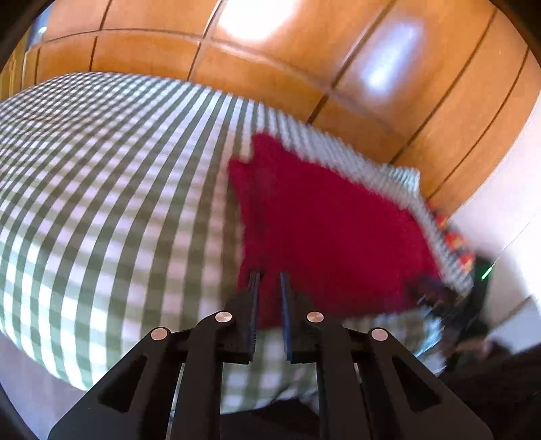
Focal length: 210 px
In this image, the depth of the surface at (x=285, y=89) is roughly 46 cm.
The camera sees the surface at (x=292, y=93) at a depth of 47 cm.
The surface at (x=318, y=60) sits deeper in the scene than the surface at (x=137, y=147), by 20 cm.
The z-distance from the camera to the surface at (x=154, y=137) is 23 cm.
